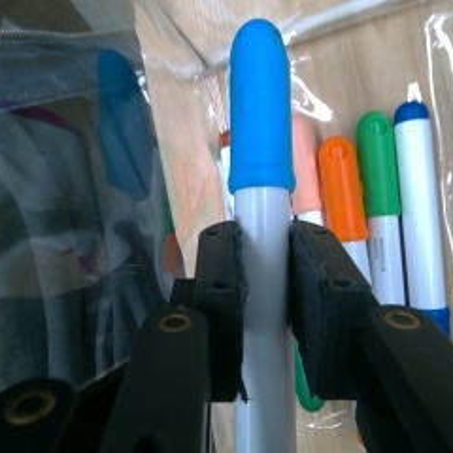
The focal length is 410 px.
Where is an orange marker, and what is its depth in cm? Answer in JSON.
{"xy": [340, 184], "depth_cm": 18.1}
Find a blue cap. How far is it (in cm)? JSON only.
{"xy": [259, 61], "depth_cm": 12.1}
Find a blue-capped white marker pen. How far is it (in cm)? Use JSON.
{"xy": [263, 174], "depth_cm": 11.1}
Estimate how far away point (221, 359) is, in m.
0.08
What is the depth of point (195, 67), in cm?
22.0
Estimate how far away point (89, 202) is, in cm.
26.4
